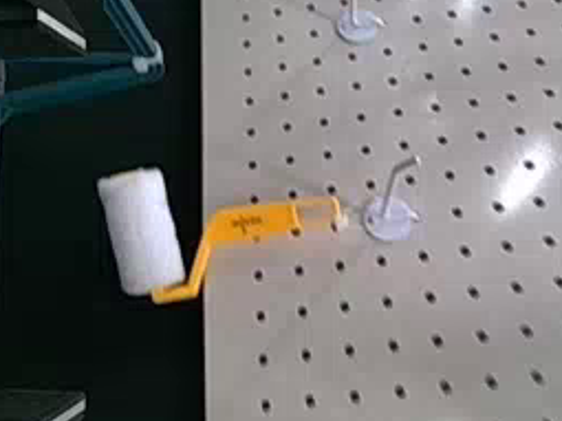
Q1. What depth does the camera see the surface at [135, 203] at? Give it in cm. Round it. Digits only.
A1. 32

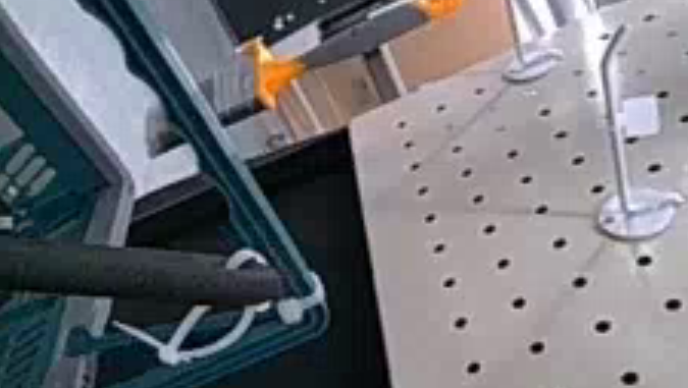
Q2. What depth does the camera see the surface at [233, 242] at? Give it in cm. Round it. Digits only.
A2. 48

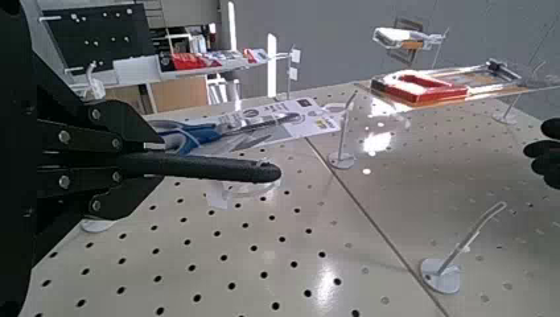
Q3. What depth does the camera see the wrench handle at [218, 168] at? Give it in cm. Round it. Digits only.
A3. 12

